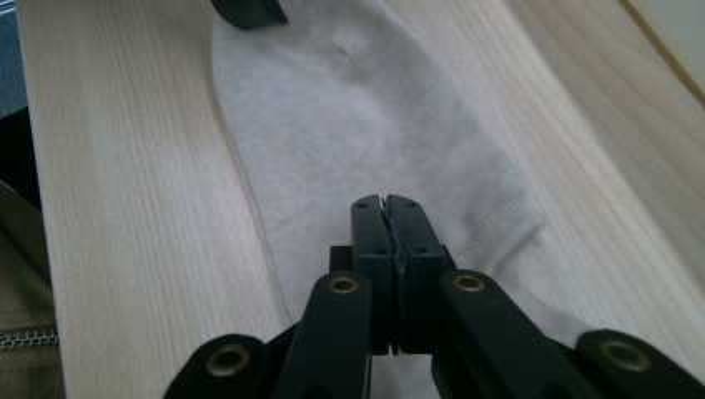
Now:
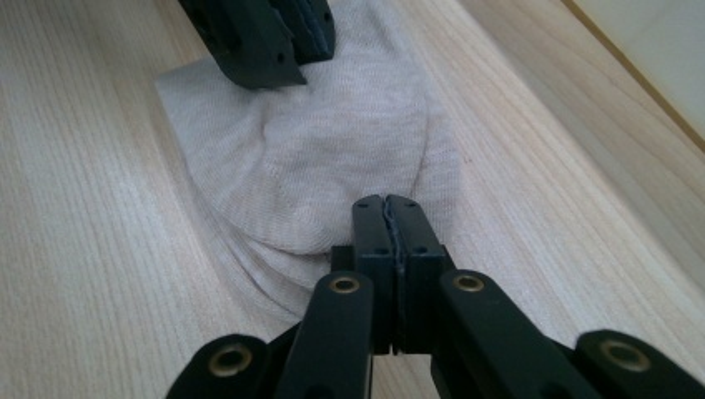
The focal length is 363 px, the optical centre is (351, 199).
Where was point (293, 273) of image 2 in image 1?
hidden
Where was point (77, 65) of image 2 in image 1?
[154, 110]
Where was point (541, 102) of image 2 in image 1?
[625, 181]
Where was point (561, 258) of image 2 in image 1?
hidden
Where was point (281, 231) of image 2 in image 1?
hidden
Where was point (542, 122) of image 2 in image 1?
[625, 205]
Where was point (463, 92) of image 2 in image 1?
[537, 164]
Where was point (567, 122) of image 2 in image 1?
[655, 207]
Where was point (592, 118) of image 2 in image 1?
[686, 206]
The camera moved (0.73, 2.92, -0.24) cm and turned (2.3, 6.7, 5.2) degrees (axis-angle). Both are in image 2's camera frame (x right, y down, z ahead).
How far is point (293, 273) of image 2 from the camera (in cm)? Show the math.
Same point in image 1: hidden, so can't triangulate
Estimated depth: about 9.1 cm
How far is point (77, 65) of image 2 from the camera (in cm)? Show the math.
Same point in image 1: (154, 110)
Lens distortion: small
Without the rotation = (154, 110) rotated by (-2.3, -6.7, -5.2) degrees = (90, 141)
Shift in y = 141 - 65 = 76 px
Pixels from centre = 141 - 199 = -58 px
Depth = (focal length * move down - pixels from centre * move ahead) / shift = (363 * 2.92 - (-58) * (-0.24)) / 76 = (1059.96 - 13.92) / 76 = 1046.04 / 76 = 13.8 cm
